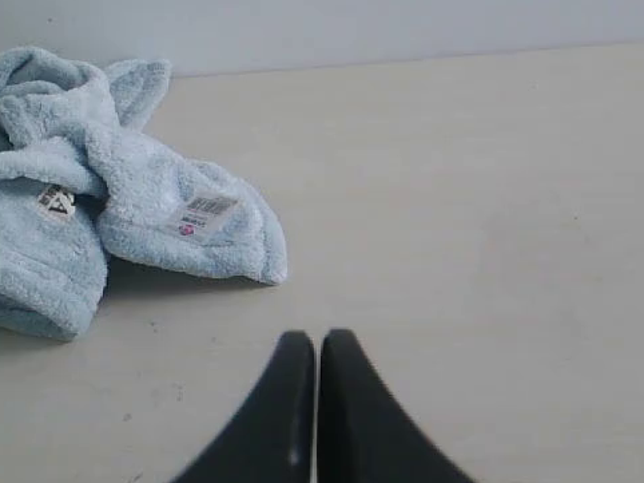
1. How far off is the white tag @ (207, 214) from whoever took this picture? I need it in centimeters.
38.9 centimeters
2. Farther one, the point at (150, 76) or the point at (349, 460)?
the point at (150, 76)
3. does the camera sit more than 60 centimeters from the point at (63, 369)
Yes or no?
no
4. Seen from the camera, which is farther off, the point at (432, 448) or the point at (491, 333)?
the point at (491, 333)
